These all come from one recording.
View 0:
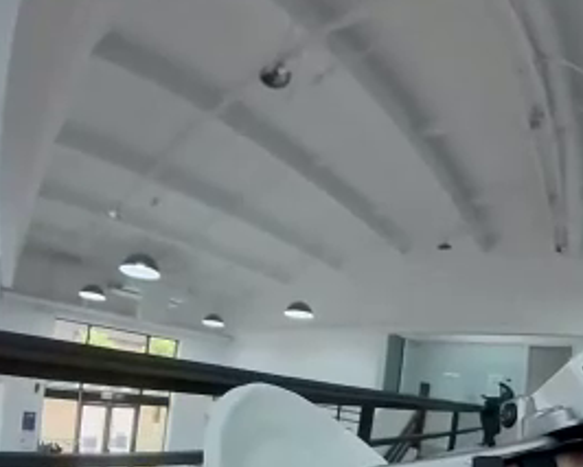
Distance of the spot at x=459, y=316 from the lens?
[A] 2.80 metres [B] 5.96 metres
[B] 5.96 metres
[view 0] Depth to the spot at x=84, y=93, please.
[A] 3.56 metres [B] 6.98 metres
[A] 3.56 metres
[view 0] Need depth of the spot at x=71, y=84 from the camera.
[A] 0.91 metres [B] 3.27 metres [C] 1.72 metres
[B] 3.27 metres
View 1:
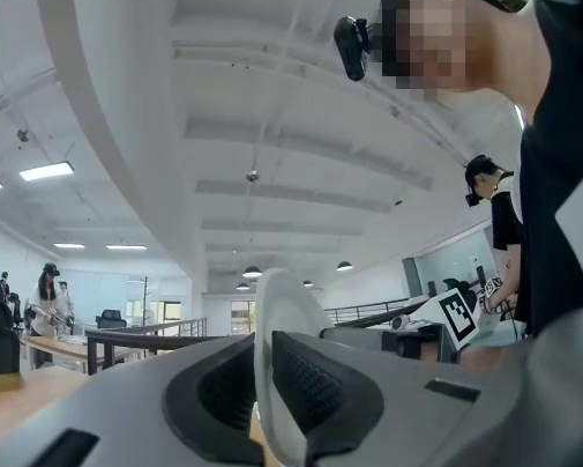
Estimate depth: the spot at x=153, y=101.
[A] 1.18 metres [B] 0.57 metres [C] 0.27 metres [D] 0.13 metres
[A] 1.18 metres
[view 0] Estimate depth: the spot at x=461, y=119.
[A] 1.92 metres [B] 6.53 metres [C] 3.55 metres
[C] 3.55 metres
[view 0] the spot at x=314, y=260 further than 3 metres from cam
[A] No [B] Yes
[B] Yes
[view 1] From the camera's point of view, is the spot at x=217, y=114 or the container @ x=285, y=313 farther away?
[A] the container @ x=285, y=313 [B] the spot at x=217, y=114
[B] the spot at x=217, y=114
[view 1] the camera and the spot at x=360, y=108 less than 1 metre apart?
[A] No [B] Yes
[A] No
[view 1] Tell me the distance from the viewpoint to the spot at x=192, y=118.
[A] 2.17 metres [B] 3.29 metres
[A] 2.17 metres
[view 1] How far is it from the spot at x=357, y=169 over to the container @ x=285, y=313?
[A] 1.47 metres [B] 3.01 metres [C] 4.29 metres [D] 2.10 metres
[C] 4.29 metres
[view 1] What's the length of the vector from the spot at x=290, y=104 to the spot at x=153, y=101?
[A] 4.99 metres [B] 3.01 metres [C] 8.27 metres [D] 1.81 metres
[D] 1.81 metres
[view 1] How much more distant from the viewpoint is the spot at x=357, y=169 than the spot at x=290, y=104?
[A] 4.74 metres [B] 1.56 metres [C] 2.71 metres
[B] 1.56 metres
